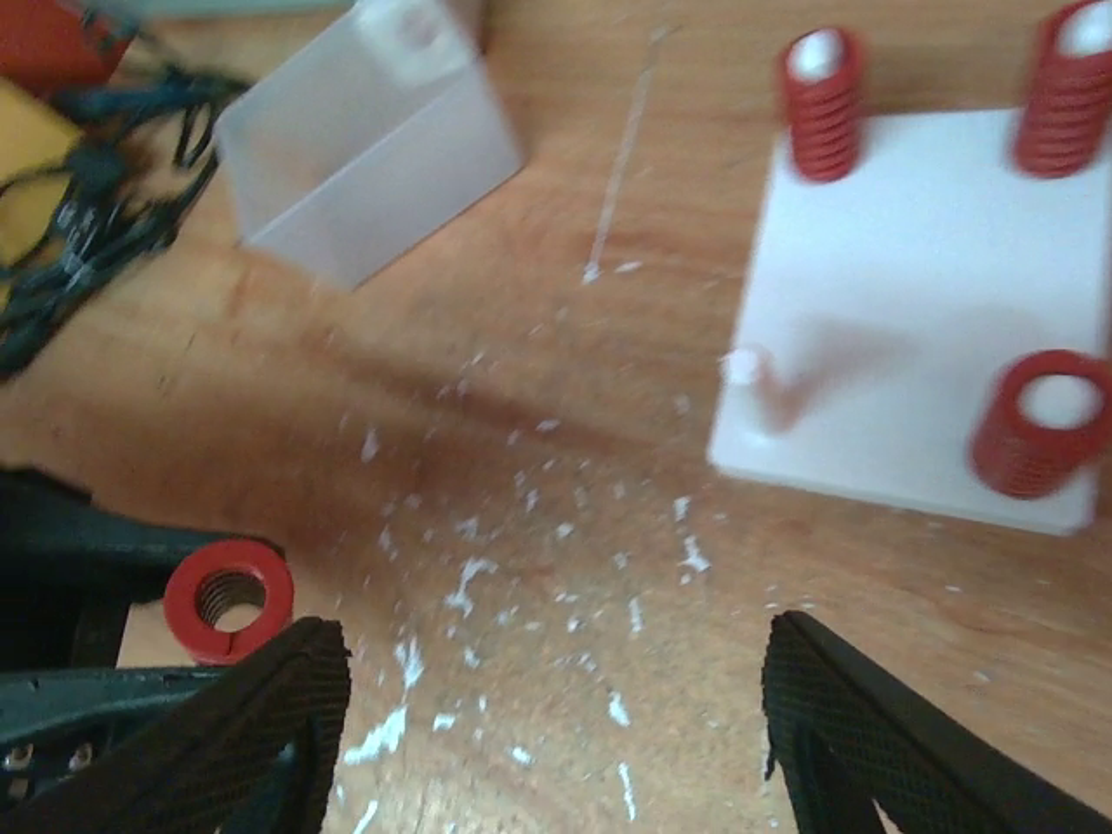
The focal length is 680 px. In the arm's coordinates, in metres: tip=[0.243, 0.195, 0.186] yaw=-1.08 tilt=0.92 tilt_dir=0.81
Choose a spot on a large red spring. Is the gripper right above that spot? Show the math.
Large red spring: pixel (820, 61)
Where the gripper would land: (747, 672)
Gap right in the picture ≈ 0.057 m
Gap up in the picture ≈ 0.198 m
Picture right, in the arm's axes = (cos(yaw), sin(yaw)) = (cos(-1.08), sin(-1.08)) = (0.471, -0.882)
Picture up, in the arm's axes = (-sin(yaw), cos(yaw)) = (0.882, 0.471)
Move = gap right × picture right + gap up × picture up = 0.057 × (0.471, -0.882) + 0.198 × (0.882, 0.471) = (0.201, 0.043) m
New position = tip + move = (0.243, 0.195) + (0.201, 0.043) = (0.444, 0.238) m
Length of the move = √(0.201² + 0.043²) = 0.206 m
Lined up (within 0.02 m)? 0.206 ≥ 0.02, so no
